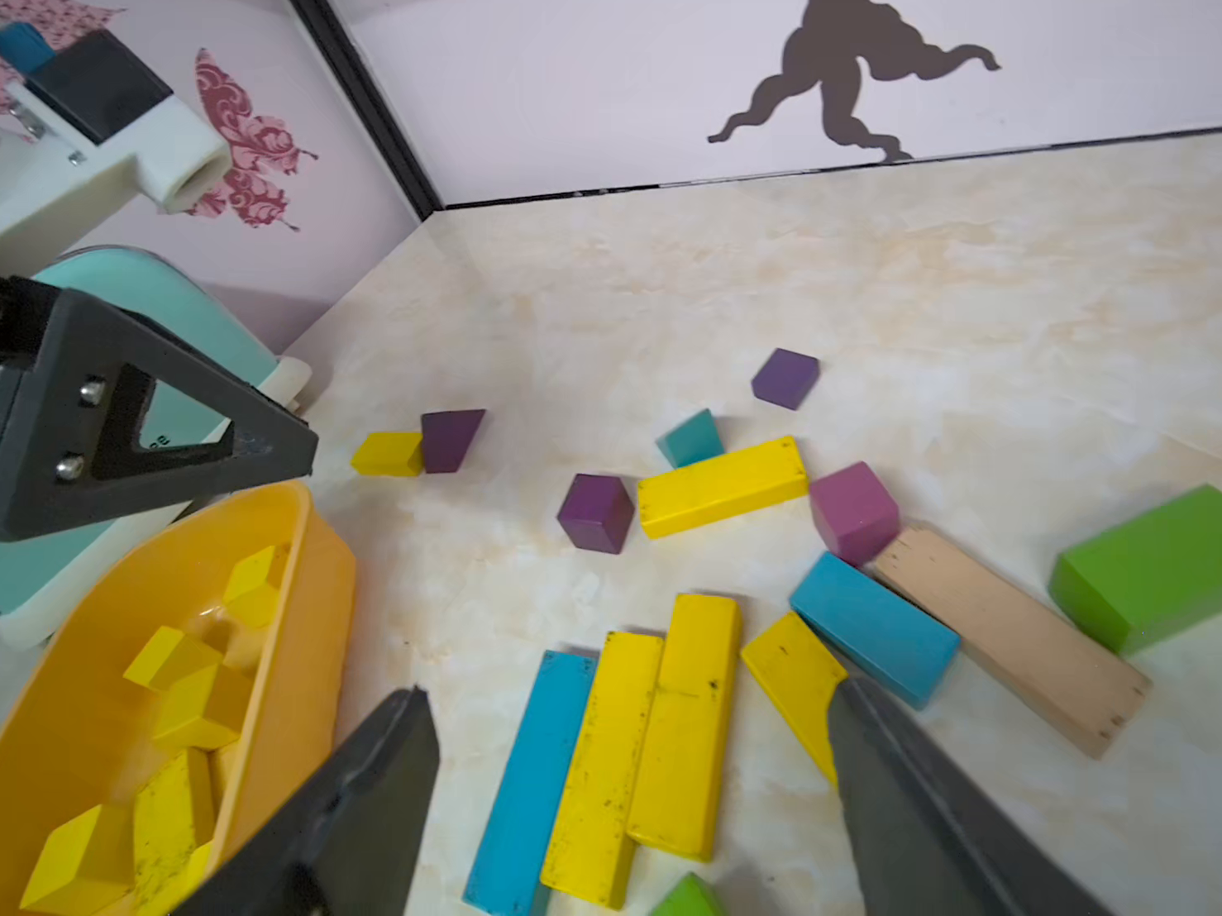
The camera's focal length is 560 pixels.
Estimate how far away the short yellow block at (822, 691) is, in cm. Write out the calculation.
Actual span ≈ 3.0 cm
Edges: (785, 719), (847, 674)
Apparent span = √((847 - 785)² + (719 - 674)²) = 77 px
Depth = focal length · actual span / apparent span = 560 · 3.0 / 77 = 21.8 cm
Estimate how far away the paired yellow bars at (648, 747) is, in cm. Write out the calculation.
Actual span ≈ 6.1 cm
Edges: (580, 730), (722, 766)
Apparent span = √((722 - 580)² + (766 - 730)²) = 146 px
Depth = focal length · actual span / apparent span = 560 · 6.1 / 146 = 23.4 cm
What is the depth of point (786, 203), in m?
0.50
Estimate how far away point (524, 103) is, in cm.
65.6
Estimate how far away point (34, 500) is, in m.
0.16
